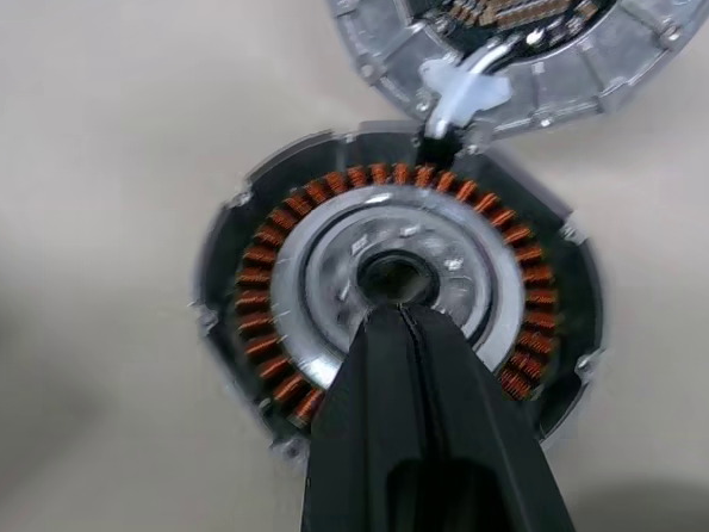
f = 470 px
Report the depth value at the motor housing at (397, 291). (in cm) It's roughly 11.0 cm from the lens.
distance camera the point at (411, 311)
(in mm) Close to 87 mm.
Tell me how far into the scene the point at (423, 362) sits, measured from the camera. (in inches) Roughly 2.8 in from the viewpoint.
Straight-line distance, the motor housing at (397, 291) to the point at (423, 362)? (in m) Roughly 0.040 m.
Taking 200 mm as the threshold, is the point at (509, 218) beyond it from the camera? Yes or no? no
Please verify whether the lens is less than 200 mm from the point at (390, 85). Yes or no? yes
